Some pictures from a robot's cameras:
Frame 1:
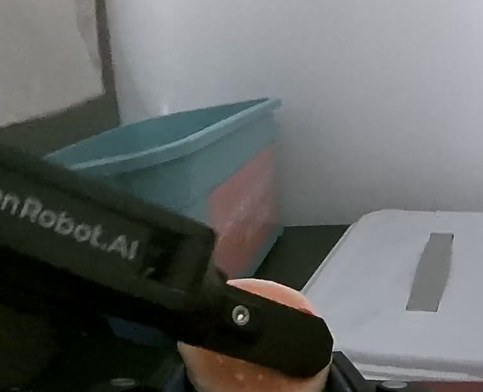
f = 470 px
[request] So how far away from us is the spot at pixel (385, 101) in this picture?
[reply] approximately 0.500 m
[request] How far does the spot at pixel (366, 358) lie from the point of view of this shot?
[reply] approximately 0.269 m
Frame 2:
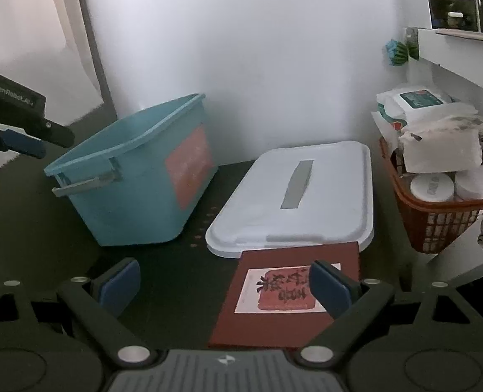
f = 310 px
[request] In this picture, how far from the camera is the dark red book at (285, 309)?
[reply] approximately 0.218 m
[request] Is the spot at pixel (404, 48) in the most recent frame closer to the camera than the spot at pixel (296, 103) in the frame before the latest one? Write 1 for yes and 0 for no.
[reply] 1
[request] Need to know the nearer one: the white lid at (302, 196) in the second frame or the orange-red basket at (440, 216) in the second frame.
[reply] the orange-red basket
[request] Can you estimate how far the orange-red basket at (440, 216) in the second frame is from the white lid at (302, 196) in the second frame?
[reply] approximately 0.179 m
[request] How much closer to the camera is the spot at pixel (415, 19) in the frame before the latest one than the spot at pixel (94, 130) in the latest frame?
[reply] 0.086 m
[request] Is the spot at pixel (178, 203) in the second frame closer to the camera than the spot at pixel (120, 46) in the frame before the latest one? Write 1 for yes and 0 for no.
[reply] 1
